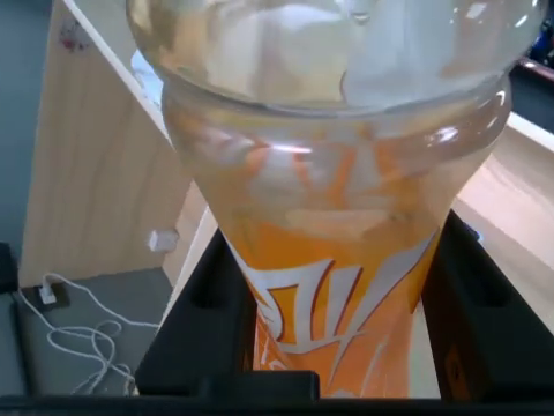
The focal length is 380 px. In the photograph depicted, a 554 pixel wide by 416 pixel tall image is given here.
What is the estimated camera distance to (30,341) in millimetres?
1194

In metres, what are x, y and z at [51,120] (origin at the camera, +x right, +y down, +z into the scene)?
(-0.577, -0.225, 1.023)

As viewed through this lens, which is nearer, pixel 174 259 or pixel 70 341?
pixel 70 341

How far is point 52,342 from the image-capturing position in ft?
3.96

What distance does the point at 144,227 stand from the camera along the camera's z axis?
1.39 metres

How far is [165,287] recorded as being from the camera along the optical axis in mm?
1481

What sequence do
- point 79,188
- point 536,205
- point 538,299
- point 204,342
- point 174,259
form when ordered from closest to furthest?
point 204,342 < point 538,299 < point 536,205 < point 79,188 < point 174,259

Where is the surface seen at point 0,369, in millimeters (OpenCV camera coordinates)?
(-760, 446, 1115)

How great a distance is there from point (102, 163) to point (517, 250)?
1093mm

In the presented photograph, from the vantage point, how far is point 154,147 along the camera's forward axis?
1212 millimetres

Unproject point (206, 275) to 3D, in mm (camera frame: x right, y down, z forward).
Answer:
(-16, 16, 90)

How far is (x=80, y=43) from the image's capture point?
37.49 inches

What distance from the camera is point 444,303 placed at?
83mm

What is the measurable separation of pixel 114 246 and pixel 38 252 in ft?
0.72

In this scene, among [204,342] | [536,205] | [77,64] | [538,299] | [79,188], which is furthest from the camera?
[79,188]

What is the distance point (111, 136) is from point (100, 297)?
587 millimetres

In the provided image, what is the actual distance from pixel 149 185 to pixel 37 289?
1.676 ft

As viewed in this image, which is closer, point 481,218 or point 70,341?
point 481,218

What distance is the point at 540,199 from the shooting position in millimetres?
585

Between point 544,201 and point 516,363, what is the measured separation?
0.65 meters

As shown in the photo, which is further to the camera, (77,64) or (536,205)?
(77,64)

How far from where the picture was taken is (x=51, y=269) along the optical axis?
1316mm

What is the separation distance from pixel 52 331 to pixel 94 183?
480 millimetres
